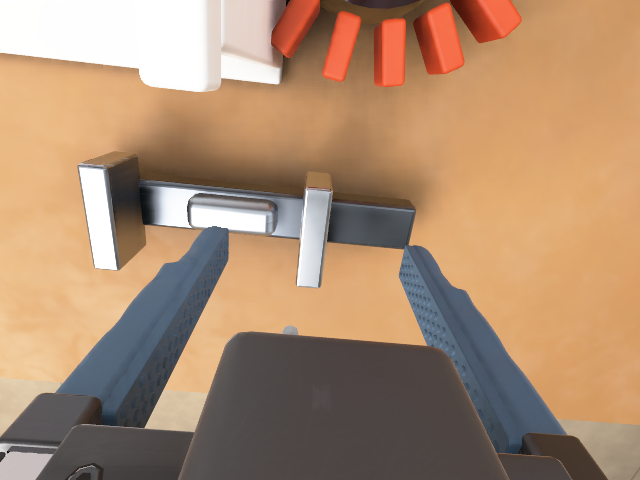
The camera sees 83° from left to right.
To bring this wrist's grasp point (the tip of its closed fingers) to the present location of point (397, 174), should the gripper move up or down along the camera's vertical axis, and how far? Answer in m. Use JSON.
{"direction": "up", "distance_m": 0.047}

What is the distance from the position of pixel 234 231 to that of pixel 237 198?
18 millimetres

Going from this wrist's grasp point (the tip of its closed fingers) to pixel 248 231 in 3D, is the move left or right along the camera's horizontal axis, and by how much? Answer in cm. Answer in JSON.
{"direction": "left", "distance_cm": 3.8}

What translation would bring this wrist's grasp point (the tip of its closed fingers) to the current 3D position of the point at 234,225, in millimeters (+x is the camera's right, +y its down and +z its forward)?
(-45, -14, 31)

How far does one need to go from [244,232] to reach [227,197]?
22mm

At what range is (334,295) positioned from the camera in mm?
266

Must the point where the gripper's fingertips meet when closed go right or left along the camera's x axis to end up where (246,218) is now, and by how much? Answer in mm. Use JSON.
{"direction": "left", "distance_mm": 38}

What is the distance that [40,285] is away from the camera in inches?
10.28

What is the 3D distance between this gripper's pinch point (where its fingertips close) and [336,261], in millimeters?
87

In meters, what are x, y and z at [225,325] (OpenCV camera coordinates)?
(-0.072, 0.065, 0.276)

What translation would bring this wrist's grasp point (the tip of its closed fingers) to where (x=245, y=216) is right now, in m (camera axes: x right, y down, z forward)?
(-0.039, -0.019, 0.028)

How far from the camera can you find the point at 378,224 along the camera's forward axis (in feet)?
0.69

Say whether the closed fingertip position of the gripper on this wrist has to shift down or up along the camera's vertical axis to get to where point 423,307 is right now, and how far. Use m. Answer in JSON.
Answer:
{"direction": "down", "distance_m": 0.019}

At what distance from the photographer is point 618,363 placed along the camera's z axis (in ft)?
0.96

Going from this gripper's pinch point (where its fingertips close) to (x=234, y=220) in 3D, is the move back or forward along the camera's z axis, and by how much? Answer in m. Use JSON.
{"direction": "forward", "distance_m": 0.029}

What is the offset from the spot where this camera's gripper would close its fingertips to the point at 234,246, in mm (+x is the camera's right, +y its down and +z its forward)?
(-57, -1, 81)

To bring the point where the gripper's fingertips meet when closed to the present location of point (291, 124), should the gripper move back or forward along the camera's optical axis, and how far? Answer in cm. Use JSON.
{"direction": "forward", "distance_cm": 4.8}

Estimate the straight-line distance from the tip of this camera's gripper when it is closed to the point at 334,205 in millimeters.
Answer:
47

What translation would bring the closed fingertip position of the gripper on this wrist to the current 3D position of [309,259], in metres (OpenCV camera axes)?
(-0.004, 0.004, 0.018)

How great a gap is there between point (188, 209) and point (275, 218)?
0.155ft
